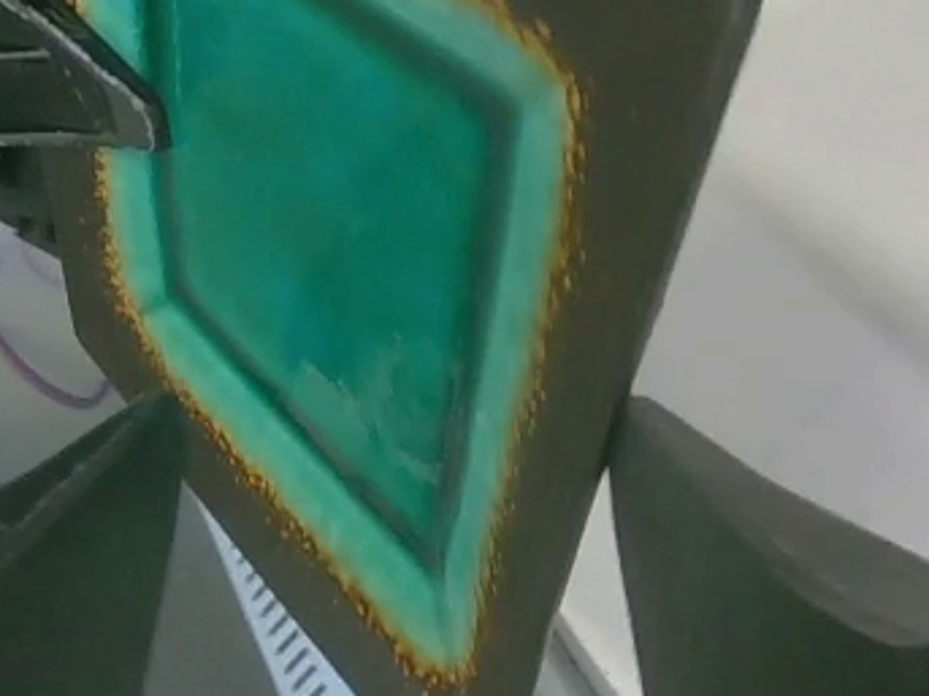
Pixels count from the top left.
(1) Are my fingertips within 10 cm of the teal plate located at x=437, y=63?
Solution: Yep
